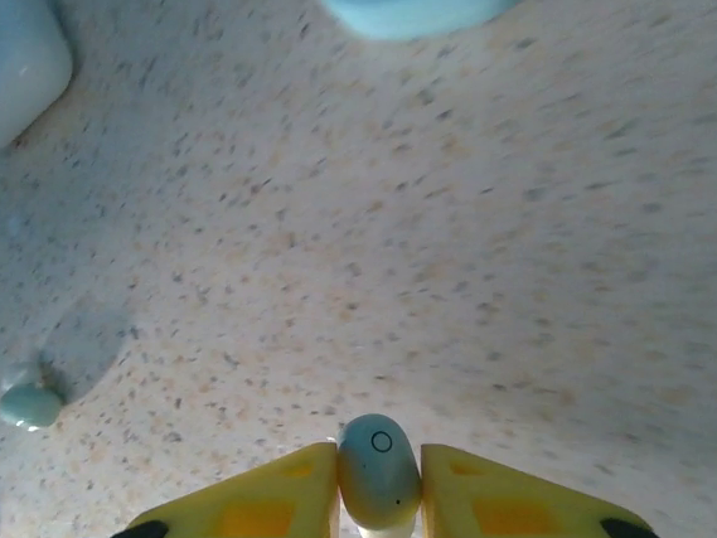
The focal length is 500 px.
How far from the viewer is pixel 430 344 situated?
13.5 centimetres

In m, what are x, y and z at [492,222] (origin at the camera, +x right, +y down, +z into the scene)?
(0.035, -0.012, 0.129)

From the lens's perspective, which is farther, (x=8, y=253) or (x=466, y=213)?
(x=8, y=253)

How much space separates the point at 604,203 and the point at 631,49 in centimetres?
3.7

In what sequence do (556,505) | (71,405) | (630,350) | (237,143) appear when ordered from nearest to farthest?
(556,505)
(630,350)
(237,143)
(71,405)

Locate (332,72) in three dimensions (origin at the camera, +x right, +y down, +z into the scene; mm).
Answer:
(-8, -58, 147)

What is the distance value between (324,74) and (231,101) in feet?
0.11

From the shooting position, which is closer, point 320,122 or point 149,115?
point 320,122

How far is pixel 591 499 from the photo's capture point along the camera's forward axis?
0.07 m

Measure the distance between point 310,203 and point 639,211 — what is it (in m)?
0.09

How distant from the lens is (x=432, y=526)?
0.07 meters

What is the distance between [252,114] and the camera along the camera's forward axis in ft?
0.52

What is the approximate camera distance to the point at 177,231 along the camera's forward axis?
0.17m

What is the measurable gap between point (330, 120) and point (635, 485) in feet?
0.41

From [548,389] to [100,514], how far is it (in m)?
0.16

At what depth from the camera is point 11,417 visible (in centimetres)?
17.3

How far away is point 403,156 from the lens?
13.9cm

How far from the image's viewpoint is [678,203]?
114 millimetres

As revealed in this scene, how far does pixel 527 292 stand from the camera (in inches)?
4.95

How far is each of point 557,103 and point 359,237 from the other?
0.06 metres

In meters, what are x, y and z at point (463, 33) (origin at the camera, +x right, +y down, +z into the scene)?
(0.028, -0.063, 0.133)

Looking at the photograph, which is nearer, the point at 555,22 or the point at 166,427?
the point at 555,22

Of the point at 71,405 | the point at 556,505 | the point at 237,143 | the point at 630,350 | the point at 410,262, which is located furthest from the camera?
the point at 71,405
